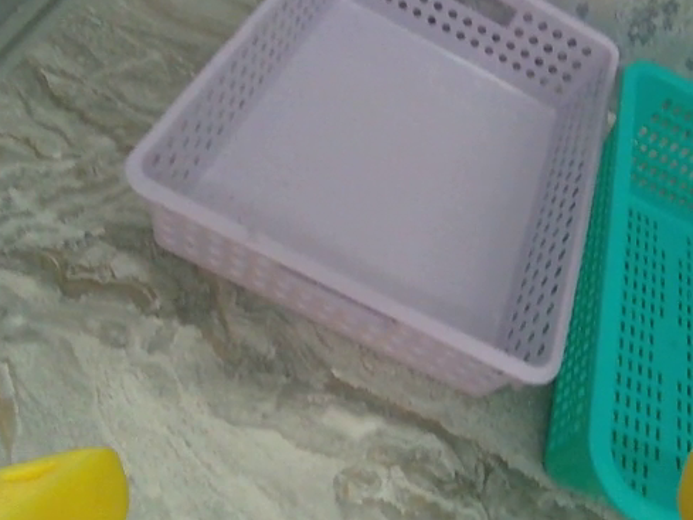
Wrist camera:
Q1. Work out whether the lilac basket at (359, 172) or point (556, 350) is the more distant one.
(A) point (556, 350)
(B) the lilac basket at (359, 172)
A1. (B) the lilac basket at (359, 172)

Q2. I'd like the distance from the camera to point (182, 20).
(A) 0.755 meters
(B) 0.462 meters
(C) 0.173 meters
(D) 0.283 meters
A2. (B) 0.462 meters

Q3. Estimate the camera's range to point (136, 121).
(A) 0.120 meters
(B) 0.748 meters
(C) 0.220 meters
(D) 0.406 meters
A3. (D) 0.406 meters

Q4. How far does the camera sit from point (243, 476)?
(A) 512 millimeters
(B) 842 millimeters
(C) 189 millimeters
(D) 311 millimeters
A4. (D) 311 millimeters

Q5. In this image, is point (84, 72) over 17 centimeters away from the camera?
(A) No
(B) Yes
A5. (B) Yes

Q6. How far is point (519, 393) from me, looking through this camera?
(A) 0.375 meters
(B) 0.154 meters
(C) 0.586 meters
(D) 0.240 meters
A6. (A) 0.375 meters

